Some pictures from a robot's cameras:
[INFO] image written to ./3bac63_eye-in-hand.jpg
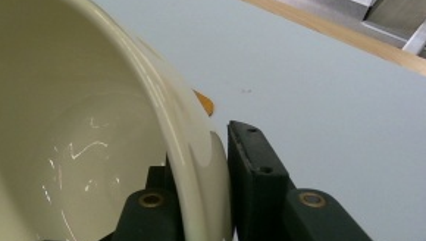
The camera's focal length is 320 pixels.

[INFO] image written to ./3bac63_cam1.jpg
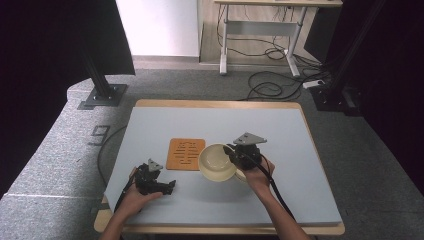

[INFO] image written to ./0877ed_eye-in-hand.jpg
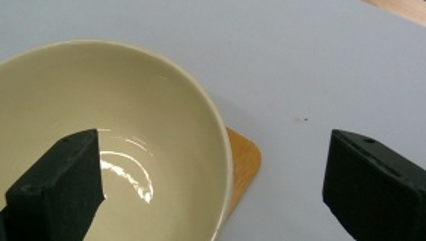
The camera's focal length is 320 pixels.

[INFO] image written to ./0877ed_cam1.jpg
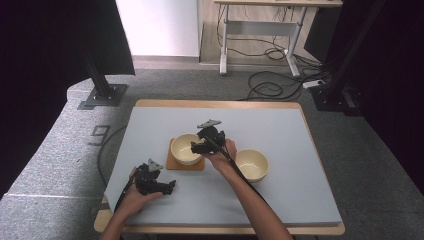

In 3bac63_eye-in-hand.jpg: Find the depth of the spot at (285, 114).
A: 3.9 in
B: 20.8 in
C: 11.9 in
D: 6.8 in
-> C
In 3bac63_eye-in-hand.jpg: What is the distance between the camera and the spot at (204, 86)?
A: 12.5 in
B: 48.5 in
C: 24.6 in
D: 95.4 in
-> A
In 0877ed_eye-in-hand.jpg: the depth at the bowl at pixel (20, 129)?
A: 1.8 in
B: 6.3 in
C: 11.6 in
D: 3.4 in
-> B
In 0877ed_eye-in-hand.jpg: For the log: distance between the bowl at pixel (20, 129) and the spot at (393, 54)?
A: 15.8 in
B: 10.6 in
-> B
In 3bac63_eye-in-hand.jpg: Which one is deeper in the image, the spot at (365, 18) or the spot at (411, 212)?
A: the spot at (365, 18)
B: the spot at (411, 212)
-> A
